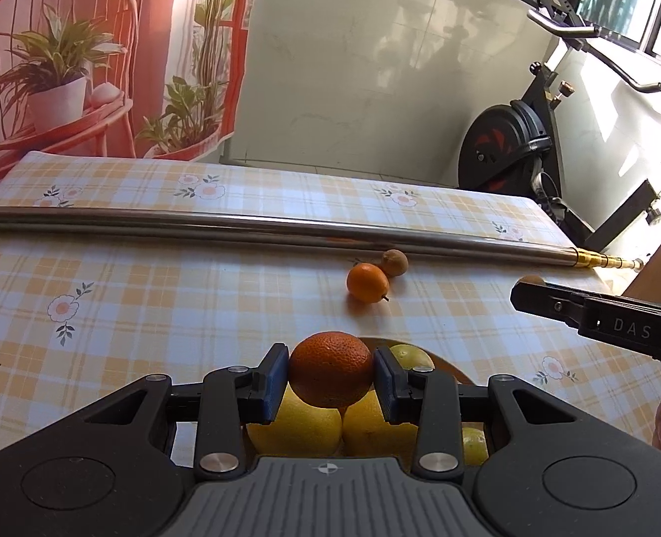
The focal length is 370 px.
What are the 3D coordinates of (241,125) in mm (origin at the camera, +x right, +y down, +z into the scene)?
(-344, -554, 1341)

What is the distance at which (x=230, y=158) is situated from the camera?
55.02 inches

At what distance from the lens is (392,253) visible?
38.0 cm

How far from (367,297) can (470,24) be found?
1.436 meters

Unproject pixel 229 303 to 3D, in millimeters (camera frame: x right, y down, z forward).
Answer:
(-88, 30, 315)

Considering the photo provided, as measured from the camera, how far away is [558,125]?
1200mm

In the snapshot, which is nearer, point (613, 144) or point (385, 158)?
point (613, 144)

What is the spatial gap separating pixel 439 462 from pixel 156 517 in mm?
50

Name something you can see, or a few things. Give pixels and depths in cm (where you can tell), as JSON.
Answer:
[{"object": "exercise bike", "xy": [525, 147], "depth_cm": 106.3}, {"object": "shallow bowl", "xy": [450, 369]}, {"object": "long steel pole", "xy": [261, 227], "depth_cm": 36.3}, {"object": "printed backdrop", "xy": [62, 53], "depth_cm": 45.3}, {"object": "small mandarin", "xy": [368, 281], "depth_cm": 33.5}]

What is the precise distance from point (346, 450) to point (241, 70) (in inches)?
46.23

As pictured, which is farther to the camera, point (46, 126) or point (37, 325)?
point (46, 126)

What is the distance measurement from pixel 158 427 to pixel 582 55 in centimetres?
166.8

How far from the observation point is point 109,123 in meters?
0.659

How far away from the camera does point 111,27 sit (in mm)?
527

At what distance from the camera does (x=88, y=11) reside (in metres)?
0.451

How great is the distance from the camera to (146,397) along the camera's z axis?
0.271 ft

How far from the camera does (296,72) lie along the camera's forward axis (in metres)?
1.247

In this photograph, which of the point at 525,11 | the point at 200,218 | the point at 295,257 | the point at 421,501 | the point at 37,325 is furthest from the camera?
the point at 525,11
